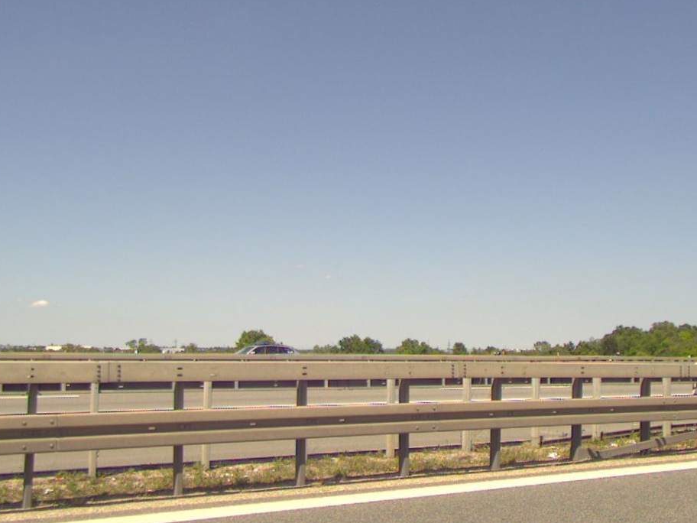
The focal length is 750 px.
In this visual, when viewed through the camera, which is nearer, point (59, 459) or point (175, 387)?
point (175, 387)

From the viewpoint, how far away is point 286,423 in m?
7.30

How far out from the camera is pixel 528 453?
10035 mm

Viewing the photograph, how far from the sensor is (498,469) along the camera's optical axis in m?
8.41

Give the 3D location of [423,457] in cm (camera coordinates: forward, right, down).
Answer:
(931, 92, 235)

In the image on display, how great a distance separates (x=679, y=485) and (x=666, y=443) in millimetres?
4069

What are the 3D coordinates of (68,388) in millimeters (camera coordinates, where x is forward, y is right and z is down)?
(7993, -3077, 1336)

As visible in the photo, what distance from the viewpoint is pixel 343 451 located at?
9.65 m

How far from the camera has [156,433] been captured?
6.53 metres

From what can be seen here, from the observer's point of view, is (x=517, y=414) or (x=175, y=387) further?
(x=517, y=414)

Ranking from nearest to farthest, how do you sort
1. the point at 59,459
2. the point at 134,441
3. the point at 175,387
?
the point at 134,441 < the point at 175,387 < the point at 59,459

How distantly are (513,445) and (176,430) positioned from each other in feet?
18.6

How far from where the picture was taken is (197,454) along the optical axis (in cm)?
865

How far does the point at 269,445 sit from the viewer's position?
1091 cm

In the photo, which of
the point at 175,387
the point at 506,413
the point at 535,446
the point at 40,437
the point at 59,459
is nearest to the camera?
the point at 40,437

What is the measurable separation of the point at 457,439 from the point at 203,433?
16.9ft

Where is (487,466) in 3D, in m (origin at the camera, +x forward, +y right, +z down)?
(8.64, 1.60, 2.27)

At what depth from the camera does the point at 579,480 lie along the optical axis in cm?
756

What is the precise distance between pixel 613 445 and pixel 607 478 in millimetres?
2609

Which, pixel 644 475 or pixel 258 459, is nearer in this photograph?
pixel 644 475

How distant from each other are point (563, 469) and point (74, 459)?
601 cm

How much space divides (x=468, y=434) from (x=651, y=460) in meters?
2.67

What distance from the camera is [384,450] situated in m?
9.96
